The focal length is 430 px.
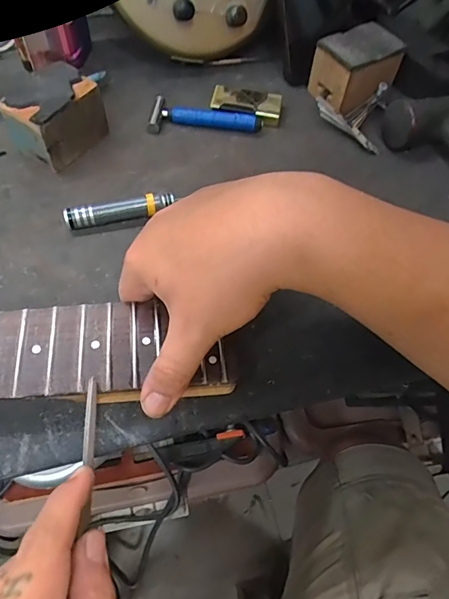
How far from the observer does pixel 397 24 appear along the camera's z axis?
0.504 meters

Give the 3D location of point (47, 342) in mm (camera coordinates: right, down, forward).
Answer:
(-113, 27, 277)

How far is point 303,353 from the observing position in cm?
31.3

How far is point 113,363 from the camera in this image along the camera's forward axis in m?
0.274

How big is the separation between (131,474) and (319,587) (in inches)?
10.73

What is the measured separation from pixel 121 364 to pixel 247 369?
0.088 m

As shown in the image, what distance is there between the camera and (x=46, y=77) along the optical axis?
365 mm

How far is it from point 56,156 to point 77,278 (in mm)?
121

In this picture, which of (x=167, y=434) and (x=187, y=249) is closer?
(x=187, y=249)

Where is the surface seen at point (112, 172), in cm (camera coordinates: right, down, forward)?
(-10.1, -11.4, 39.0)

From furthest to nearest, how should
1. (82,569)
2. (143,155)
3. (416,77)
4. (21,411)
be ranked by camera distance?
1. (416,77)
2. (143,155)
3. (21,411)
4. (82,569)

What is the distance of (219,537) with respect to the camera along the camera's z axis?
921 mm

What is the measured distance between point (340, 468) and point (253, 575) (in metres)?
0.529

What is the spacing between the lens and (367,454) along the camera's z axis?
1.763 ft

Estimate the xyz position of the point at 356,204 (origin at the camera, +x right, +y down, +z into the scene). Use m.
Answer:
(0.070, -0.050, 0.229)

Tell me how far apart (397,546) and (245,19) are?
55.3cm

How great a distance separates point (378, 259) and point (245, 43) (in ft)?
1.164

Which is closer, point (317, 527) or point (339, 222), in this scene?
point (339, 222)

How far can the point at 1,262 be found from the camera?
1.111 feet

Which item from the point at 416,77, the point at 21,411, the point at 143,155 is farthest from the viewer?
the point at 416,77

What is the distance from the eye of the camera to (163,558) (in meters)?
0.891

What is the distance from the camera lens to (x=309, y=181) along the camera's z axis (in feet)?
0.759

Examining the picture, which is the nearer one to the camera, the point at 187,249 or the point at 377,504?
the point at 187,249
